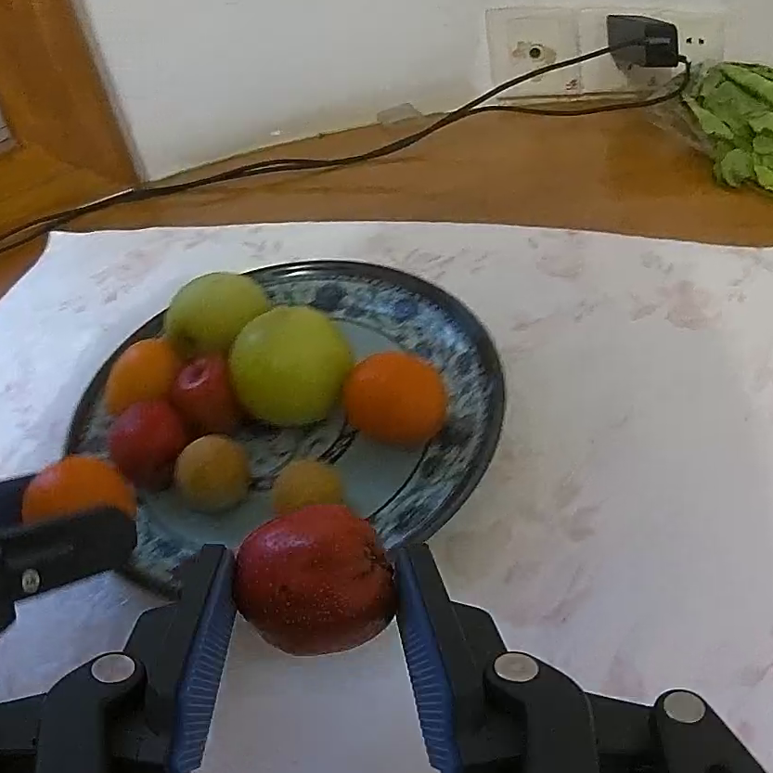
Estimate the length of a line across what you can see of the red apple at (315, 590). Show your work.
Real span ≈ 3.1 cm
Edges: (289, 514), (337, 651)
Span in pixels = √((337 − 289)² + (651 − 514)²) = 145 px
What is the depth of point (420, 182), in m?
0.373
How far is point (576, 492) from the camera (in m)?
0.184
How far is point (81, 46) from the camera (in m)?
0.373
